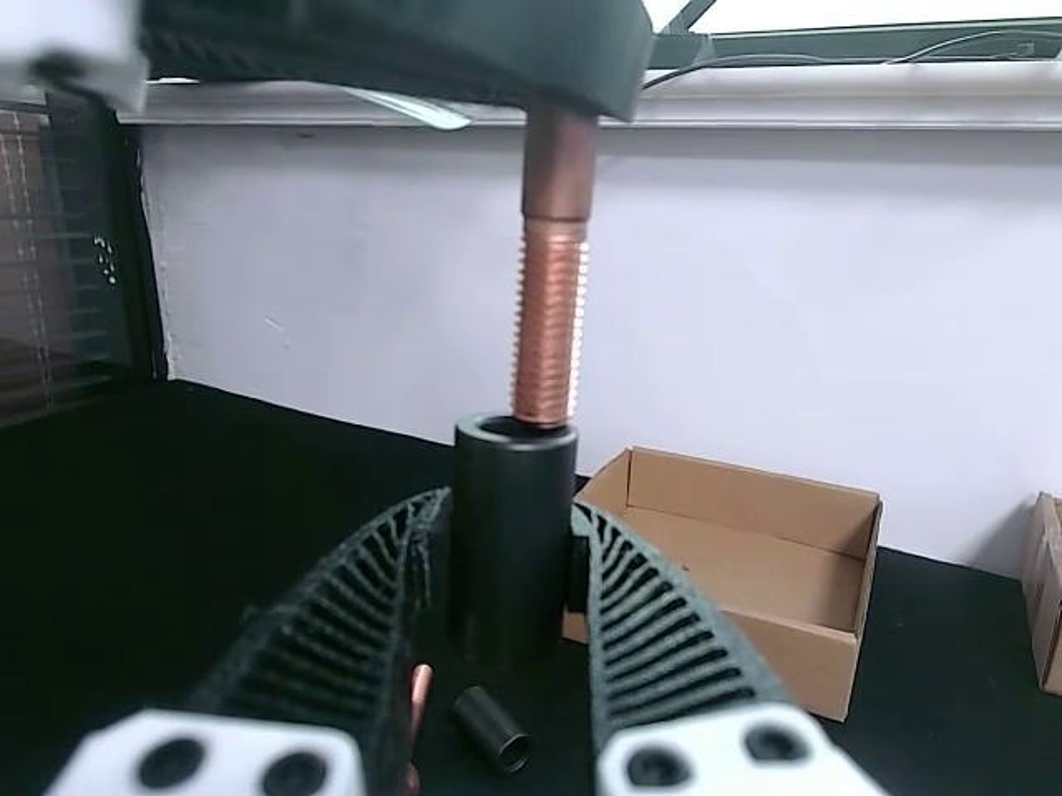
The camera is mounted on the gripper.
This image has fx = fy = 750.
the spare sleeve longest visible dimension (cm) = 4
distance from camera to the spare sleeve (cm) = 30
